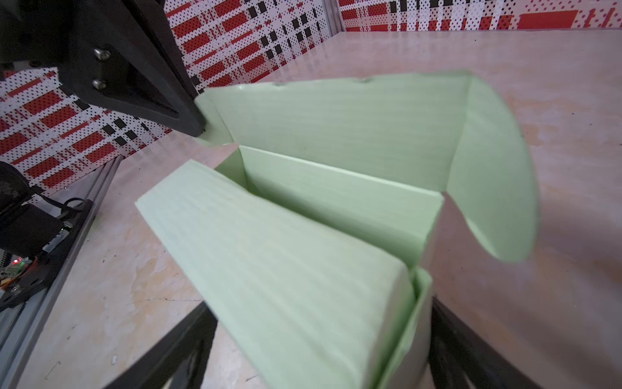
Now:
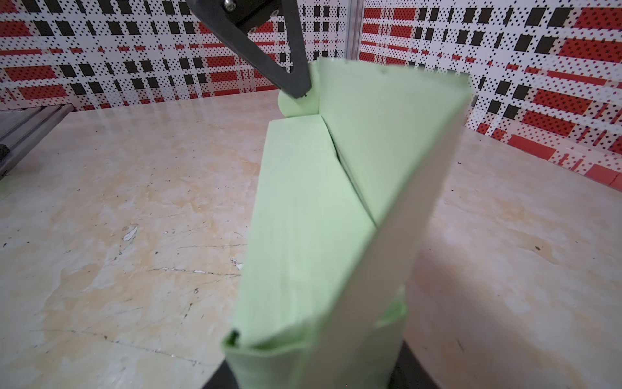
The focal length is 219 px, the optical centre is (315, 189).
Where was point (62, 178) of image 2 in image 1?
[125, 209]
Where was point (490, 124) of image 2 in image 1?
[493, 15]
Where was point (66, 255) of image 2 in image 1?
[137, 257]
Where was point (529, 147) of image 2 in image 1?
[544, 22]
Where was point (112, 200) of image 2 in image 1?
hidden
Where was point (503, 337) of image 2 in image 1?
[465, 228]
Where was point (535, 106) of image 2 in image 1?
out of view
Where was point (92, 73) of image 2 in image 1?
[124, 124]
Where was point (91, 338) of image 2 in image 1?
[159, 301]
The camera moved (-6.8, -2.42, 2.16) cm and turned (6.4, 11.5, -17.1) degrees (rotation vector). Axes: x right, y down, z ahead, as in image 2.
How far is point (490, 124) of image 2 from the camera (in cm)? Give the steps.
Same point in image 1: (493, 15)
Lens distortion: small, but non-square pixels can throw off triangulation
Depth ≈ 44.6 cm
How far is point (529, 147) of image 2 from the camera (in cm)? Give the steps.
Same point in image 1: (544, 22)
Lens distortion: small, but non-square pixels can throw off triangulation
Depth ≈ 40.0 cm
